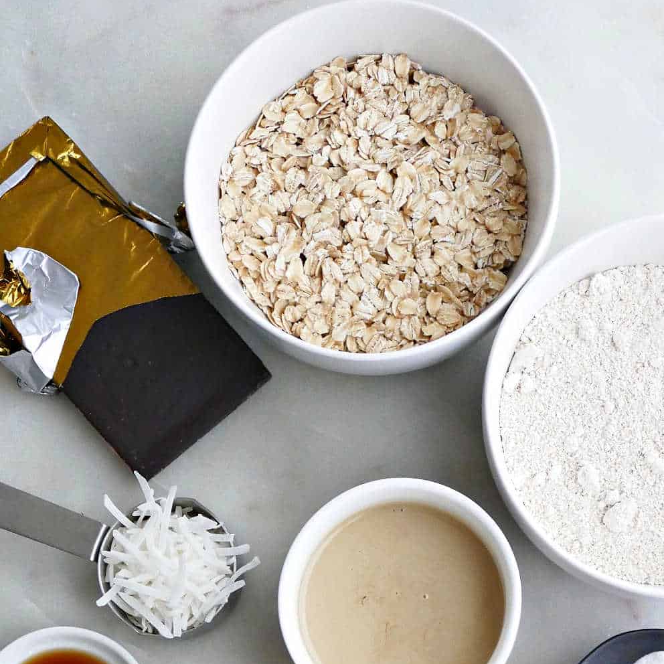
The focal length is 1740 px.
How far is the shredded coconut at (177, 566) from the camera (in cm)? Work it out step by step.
Opposite edges: (104, 497), (242, 590)
Real span ≈ 7.3 cm
Span in pixels = √((242 - 104)² + (590 - 497)²) = 166 px
Distance = focal length × real span / span in pixels = 1740 × 7.3 / 166 = 76.5 cm
